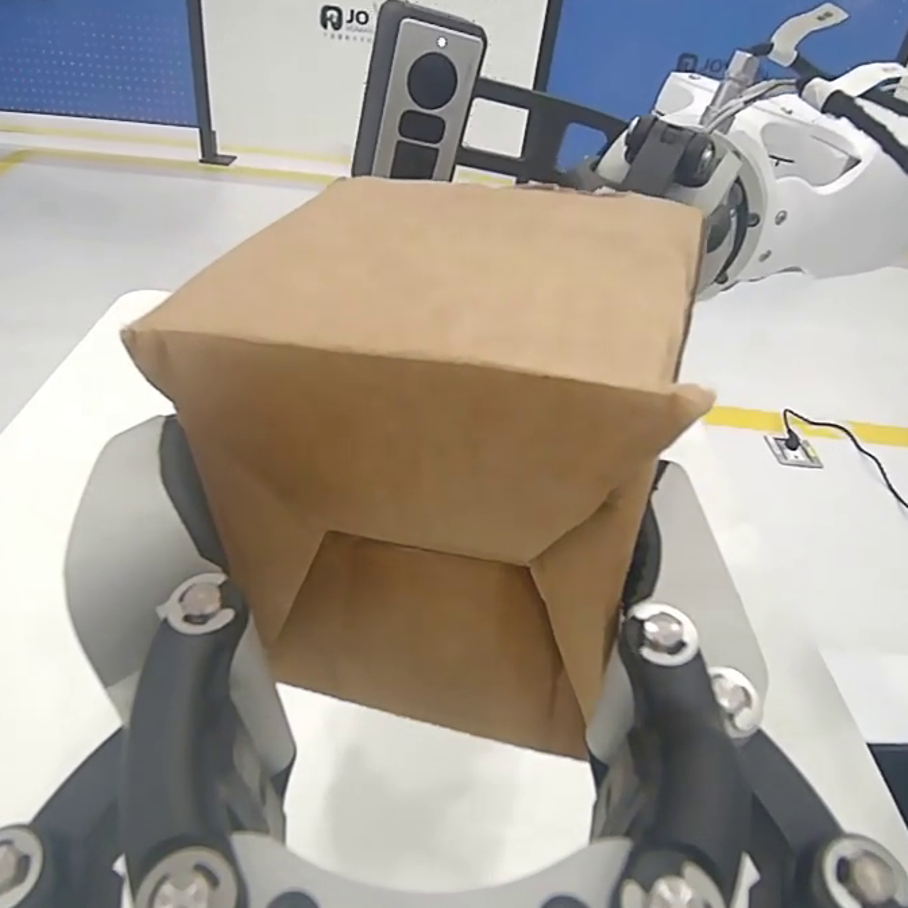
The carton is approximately 7.4 centimetres in width.
